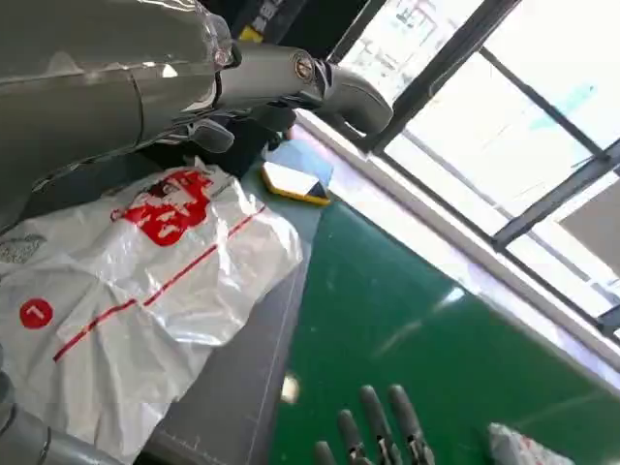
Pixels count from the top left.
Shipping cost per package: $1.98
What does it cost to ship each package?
$1.98 per package.
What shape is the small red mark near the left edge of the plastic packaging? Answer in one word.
Circle
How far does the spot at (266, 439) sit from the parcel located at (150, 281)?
~16.3 cm
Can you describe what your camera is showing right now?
The view is tilted, with a crinkled white plastic package with red printing lying on a dark surface at the left, beside a green surface. Grey robotic parts reach in from the upper left, and grey mechanical fingers show at the bottom edge. Bright windows with dark frames fill the upper right, and another pale package is partly visible at the lower right.
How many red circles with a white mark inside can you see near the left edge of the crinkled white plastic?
Just one.
